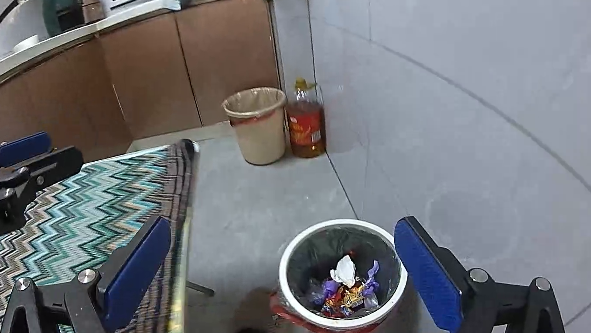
> Does the beige lined waste bin fit in 6 in of space side to side?
No.
> i need the depth for the oil bottle
44.6 in.
> Tell me how long the beige lined waste bin is, end to end.
14.1 in.
> Range to the beige lined waste bin?
45.8 in.
